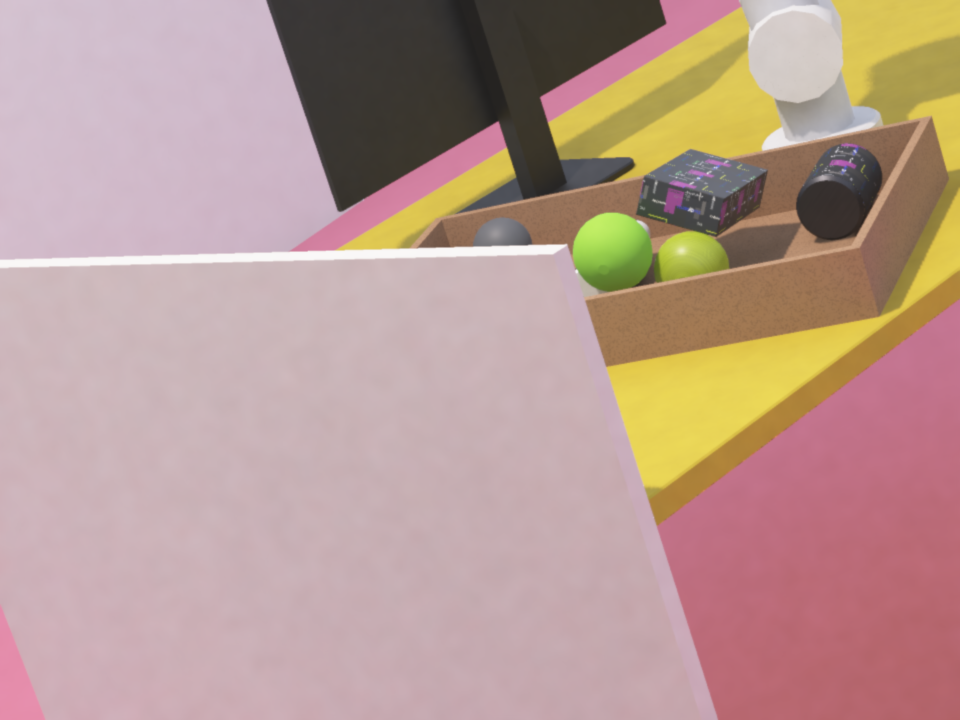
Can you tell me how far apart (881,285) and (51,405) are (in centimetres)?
89.9

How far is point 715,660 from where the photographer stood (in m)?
4.226

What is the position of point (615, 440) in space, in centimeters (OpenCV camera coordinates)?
(12.1, 7.2, 288.5)

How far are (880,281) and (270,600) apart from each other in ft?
2.325

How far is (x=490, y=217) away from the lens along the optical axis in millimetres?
3717

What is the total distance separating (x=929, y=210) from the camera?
11.286 feet

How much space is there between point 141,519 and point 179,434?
0.512 feet

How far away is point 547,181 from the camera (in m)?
3.944

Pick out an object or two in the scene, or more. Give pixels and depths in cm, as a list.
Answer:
- can (839,192): 342.5 cm

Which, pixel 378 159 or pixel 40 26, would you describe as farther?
pixel 40 26

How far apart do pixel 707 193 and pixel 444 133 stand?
57.9 cm

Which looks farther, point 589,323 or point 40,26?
point 40,26

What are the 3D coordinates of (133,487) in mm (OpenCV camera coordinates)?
(-367, 135, 3417)

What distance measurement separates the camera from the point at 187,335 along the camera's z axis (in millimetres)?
3236

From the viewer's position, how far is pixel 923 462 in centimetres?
463.7

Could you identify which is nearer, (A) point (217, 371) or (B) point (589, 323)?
(B) point (589, 323)

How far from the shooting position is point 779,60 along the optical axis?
3.672 metres

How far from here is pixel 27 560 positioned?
362.1 centimetres
